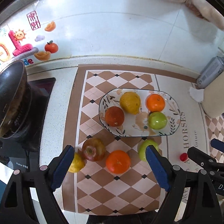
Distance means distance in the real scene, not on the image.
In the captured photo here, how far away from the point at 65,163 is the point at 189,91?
1.720ft

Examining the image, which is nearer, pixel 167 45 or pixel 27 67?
pixel 167 45

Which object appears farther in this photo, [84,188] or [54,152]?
[54,152]

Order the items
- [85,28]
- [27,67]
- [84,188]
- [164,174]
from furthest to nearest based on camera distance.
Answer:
[27,67] > [85,28] > [84,188] > [164,174]

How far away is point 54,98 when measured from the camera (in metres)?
0.35

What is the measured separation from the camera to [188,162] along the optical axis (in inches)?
10.77

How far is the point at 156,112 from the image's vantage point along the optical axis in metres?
0.29

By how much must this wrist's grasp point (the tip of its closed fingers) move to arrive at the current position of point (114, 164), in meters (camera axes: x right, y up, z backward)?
(0.011, -0.085, -0.103)

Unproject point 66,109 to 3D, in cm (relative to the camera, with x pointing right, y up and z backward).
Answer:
(-15.5, 1.1, -33.3)

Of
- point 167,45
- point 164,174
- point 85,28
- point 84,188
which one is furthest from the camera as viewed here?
point 167,45

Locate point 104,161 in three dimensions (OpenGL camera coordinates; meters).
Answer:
(-0.020, -0.140, -0.276)

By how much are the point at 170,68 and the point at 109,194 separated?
1.809ft

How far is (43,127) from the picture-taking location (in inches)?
11.95

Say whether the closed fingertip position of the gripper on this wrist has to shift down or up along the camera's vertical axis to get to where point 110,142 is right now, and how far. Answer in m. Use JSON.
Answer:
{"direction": "down", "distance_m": 0.047}

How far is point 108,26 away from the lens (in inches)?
10.23

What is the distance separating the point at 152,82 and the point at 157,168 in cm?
37.8

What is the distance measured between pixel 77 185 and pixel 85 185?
0.074 ft

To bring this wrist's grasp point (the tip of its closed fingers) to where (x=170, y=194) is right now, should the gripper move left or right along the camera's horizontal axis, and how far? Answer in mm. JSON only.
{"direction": "right", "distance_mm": 41}

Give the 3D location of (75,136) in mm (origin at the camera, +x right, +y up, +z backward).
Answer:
(-110, -74, -299)

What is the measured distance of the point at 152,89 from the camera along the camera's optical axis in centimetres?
38.0

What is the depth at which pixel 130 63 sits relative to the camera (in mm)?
410

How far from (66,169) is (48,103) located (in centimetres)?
32.9

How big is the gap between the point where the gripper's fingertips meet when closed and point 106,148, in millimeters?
175

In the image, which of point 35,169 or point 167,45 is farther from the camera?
point 167,45

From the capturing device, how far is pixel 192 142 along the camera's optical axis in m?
0.30

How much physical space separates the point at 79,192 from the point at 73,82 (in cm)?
38.2

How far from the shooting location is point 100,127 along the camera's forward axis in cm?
31.4
